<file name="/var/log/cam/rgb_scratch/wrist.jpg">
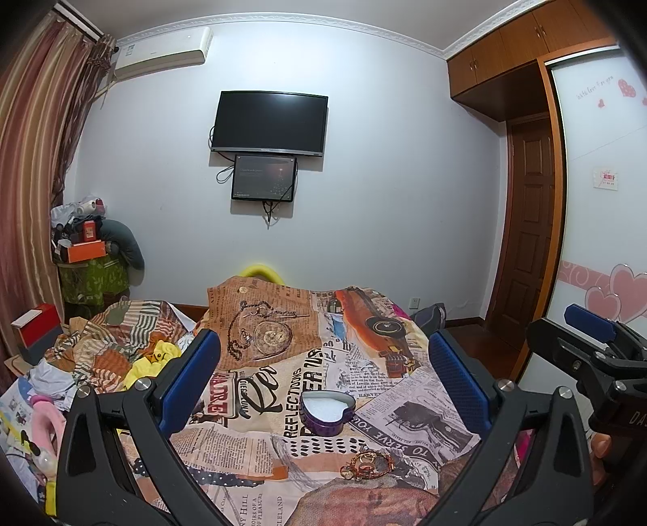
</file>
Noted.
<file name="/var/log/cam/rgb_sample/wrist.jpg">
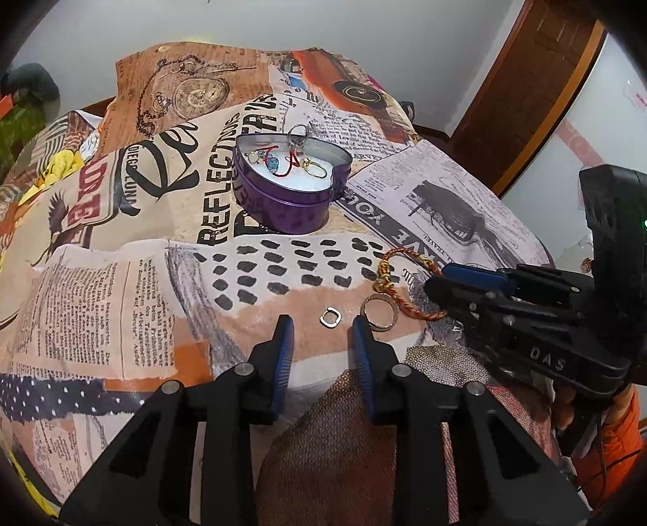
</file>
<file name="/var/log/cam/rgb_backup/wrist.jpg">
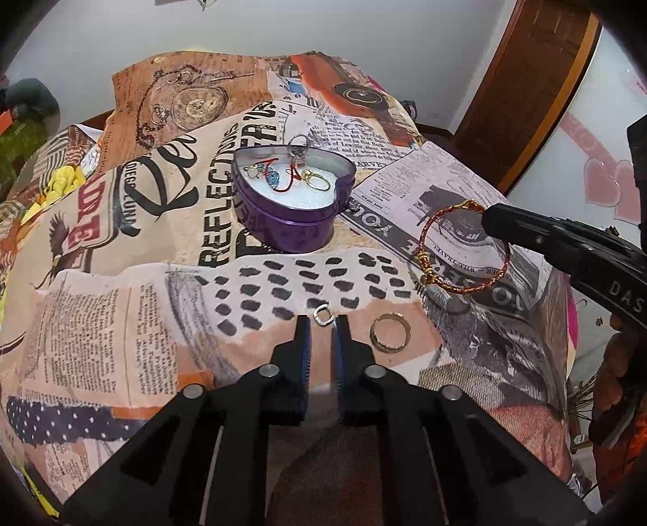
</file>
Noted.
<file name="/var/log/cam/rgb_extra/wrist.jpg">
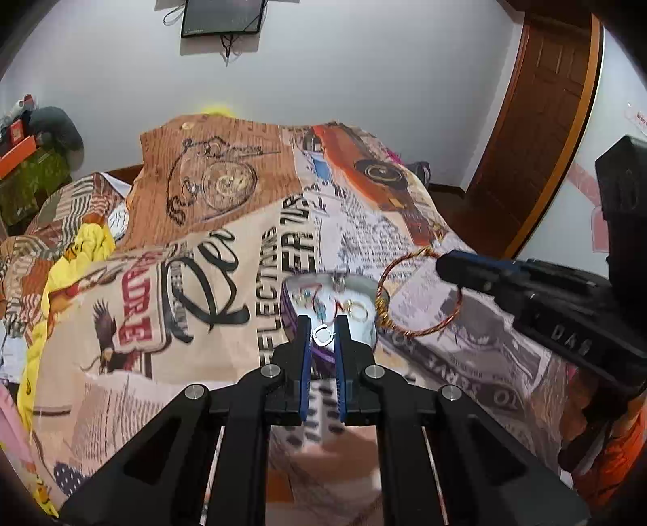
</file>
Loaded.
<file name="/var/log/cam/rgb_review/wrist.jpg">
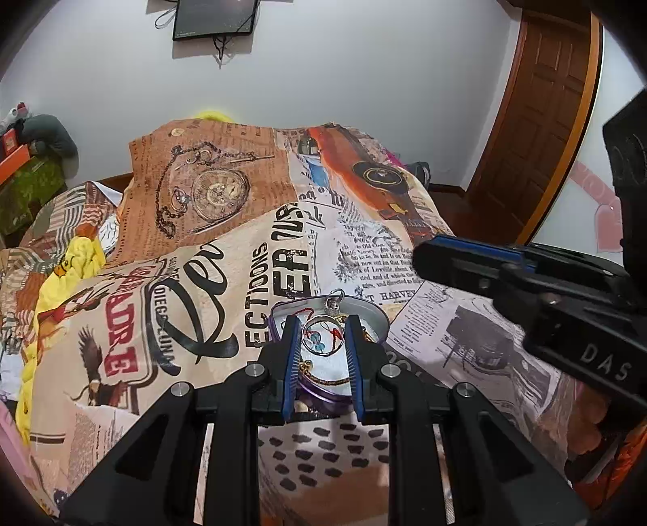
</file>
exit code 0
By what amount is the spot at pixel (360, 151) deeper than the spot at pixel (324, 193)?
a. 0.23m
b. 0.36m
a
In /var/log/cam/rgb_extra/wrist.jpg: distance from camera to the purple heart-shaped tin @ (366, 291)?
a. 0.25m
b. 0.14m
a
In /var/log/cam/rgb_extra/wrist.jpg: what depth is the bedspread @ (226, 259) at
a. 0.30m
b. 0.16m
a
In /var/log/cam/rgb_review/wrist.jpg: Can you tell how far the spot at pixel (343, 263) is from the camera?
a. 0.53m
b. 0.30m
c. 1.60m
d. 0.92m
b
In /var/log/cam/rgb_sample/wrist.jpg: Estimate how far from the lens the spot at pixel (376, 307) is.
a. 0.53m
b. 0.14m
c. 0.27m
b
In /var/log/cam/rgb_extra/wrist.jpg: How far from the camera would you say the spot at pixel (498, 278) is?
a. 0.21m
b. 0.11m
b
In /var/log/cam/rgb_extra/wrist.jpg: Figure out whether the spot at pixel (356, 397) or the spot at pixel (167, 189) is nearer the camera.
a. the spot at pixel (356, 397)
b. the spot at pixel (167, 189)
a
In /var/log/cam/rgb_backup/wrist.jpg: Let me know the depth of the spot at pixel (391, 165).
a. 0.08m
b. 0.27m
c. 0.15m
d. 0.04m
b
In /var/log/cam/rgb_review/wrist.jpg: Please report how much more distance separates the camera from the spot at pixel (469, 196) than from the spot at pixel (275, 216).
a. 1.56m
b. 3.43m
a
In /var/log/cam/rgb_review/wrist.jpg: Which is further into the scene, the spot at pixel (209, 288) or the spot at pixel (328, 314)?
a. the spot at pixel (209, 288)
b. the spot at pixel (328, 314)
a
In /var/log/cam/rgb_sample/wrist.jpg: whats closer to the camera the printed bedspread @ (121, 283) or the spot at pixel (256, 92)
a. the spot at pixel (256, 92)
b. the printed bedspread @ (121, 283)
b
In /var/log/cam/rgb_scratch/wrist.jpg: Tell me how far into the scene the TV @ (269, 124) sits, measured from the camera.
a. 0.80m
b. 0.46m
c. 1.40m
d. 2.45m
c
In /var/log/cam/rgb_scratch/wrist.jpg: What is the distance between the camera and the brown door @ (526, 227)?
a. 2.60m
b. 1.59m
b
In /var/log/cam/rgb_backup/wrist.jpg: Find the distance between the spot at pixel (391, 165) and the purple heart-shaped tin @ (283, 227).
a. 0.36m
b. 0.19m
b
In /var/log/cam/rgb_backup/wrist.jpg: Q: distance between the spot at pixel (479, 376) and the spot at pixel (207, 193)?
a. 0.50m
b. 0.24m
b
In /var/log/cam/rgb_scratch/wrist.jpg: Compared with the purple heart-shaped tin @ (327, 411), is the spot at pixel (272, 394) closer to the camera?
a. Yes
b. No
b
